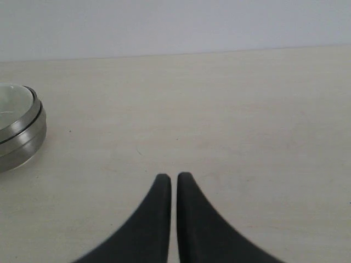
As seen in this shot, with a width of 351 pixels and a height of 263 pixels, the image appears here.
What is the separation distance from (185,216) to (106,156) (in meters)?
0.328

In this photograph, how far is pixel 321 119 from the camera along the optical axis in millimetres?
416

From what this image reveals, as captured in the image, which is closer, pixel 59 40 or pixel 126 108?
pixel 126 108

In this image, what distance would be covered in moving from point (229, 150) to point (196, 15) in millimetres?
354

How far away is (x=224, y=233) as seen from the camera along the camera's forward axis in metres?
0.072

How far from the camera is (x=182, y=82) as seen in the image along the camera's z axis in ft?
1.811

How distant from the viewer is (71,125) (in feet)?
1.518

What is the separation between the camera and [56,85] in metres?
0.591

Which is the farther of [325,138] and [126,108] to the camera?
[126,108]

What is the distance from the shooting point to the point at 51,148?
419 millimetres

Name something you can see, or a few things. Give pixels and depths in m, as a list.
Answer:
- steel bowls [21,140]: 0.358 m

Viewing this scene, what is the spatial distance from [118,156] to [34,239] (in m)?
0.141

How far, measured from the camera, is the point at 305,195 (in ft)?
1.018

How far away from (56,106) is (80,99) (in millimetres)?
45

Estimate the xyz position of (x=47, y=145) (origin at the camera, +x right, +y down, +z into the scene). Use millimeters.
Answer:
(-199, 40, 424)

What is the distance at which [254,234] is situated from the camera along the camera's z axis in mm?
279

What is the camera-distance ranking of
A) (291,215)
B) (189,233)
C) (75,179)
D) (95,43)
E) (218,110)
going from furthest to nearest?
(95,43)
(218,110)
(75,179)
(291,215)
(189,233)

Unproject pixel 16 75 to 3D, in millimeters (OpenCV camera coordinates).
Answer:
(-379, -109, 652)
